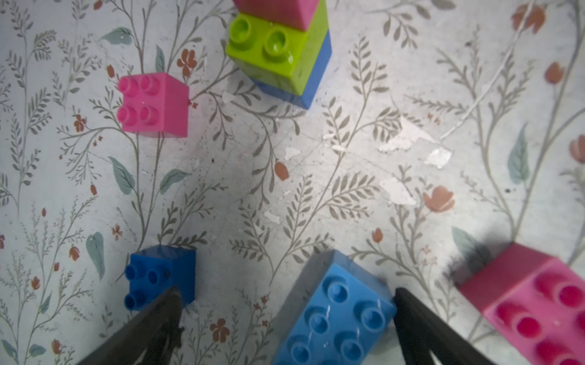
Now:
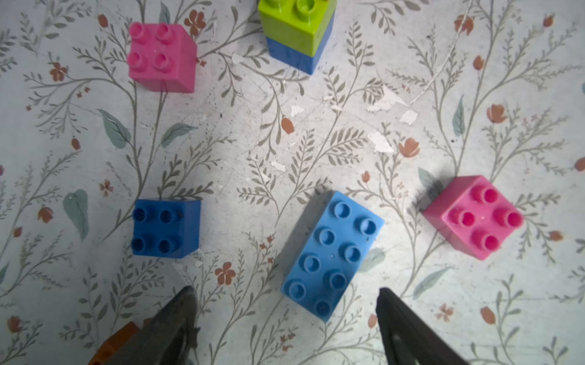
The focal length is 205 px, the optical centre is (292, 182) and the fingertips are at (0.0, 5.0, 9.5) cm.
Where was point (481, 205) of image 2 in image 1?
[555, 305]
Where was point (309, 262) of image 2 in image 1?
[297, 350]
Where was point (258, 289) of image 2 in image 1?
[252, 353]
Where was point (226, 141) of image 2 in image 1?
[218, 188]
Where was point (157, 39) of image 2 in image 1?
[143, 91]
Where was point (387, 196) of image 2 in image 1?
[407, 261]
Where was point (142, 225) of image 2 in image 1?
[135, 281]
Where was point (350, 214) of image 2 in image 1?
[348, 299]
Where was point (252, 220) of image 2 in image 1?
[245, 277]
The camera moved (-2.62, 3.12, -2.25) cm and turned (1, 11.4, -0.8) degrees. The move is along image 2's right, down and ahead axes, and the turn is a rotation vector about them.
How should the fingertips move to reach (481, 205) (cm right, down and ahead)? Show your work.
Same point in image 1: (555, 305)
Lens distortion: small
With the camera's turn undone = (555, 305) rotated by (-1, -11.4, 0.8) degrees = (469, 289)
Disparity in y = 289 - 205 = 84 px
Pixels from centre = 289 - 182 = 107 px
Depth = (focal length * move down - pixels from centre * move ahead) / disparity = (205 * 3.12 - 107 * (-2.25)) / 84 = (639.6 - (-240.75)) / 84 = 880.35 / 84 = 10.5 cm
Right of the camera = (x - centre x) * depth / focal length = (481 - 292) * 10.5 / 205 = 9.7 cm
Down from the camera = (y - centre y) * depth / focal length = (205 - 182) * 10.5 / 205 = 1.2 cm
From the fingertips = (right, down, depth) - fingertips = (9.7, 1.2, 10.5) - (0.0, 5.0, 9.5) = (9.7, -3.8, 1.0) cm
If I closed now, would that point be between the fingertips? no
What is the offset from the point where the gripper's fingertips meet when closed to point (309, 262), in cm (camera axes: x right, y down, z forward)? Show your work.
Same point in image 1: (297, 350)
Lens distortion: small
With the camera's turn undone = (297, 350) rotated by (-1, -11.4, 0.8) degrees = (253, 359)
Disparity in y = 359 - 262 = 97 px
Pixels from centre = 359 - 182 = 177 px
Depth = (focal length * move down - pixels from centre * move ahead) / disparity = (205 * 3.12 - 177 * (-2.25)) / 97 = (639.6 - (-398.25)) / 97 = 1037.85 / 97 = 10.7 cm
Right of the camera ≈ 0.9 cm
Down from the camera ≈ 3.9 cm
From the fingertips = (right, down, depth) - fingertips = (0.9, 3.9, 10.7) - (0.0, 5.0, 9.5) = (0.9, -1.1, 1.2) cm
If I closed now, would that point be between the fingertips? no
